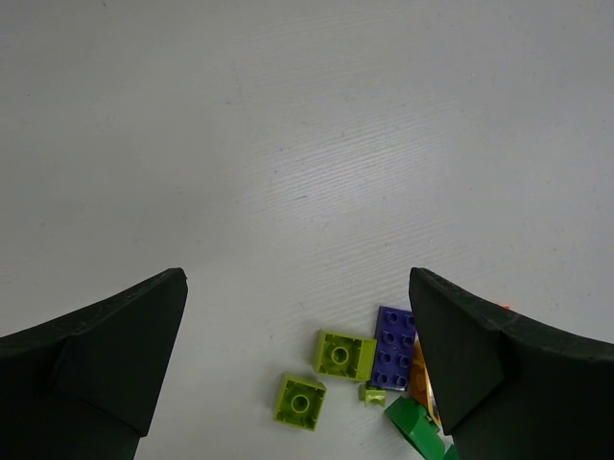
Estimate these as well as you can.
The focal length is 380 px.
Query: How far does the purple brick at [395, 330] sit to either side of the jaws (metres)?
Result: right 0.075 metres
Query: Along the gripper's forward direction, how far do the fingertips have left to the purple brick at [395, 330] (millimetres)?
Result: 49 millimetres
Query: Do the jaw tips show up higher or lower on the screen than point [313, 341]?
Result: higher
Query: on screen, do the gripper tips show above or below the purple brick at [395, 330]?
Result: above
